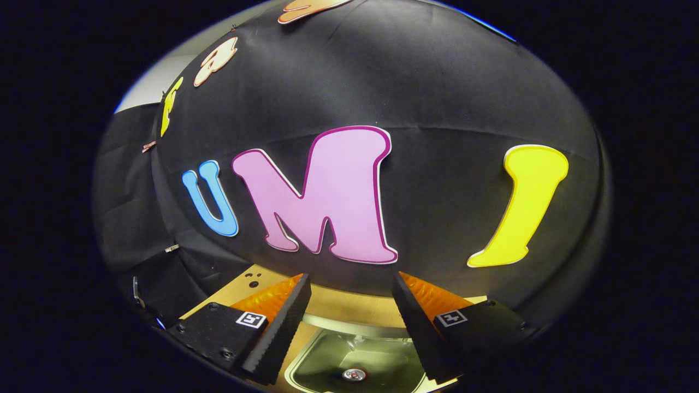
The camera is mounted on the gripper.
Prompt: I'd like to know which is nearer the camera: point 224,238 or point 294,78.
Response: Point 294,78 is in front.

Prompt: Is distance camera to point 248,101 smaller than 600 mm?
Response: yep

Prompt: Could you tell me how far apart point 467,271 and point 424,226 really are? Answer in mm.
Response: Best guess: 189 mm.

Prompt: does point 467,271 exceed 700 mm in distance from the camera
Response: nope

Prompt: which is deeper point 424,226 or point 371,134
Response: Point 424,226 sits farther back.

